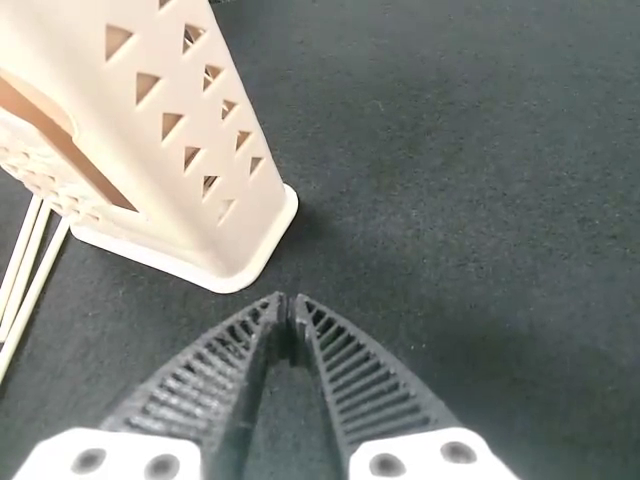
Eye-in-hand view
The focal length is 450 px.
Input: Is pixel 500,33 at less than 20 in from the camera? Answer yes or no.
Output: yes
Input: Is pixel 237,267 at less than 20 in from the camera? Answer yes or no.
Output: yes
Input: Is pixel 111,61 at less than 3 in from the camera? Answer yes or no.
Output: no
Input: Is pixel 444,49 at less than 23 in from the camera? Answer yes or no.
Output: yes
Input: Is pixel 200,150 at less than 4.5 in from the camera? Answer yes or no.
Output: no
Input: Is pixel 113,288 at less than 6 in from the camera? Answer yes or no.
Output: no
